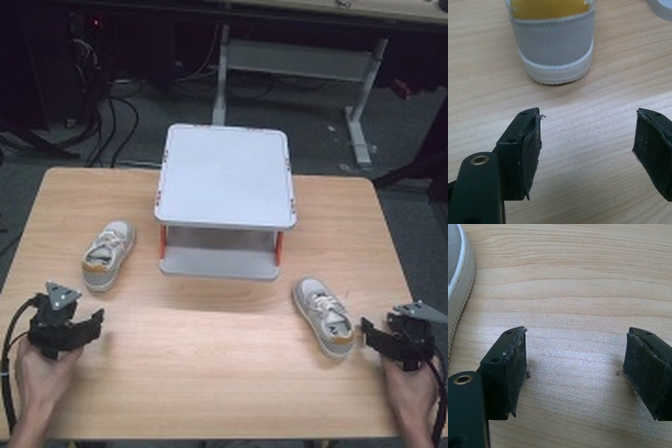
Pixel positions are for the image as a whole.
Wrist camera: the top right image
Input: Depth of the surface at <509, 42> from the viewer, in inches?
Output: ~7.6 in.
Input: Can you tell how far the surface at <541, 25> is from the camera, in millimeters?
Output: ~126 mm.
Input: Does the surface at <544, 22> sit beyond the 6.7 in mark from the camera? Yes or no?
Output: No.
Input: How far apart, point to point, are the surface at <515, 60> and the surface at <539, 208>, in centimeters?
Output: ~12.3 cm.
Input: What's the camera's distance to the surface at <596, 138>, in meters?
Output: ~0.142 m.
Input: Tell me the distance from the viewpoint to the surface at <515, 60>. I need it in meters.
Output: ~0.182 m.
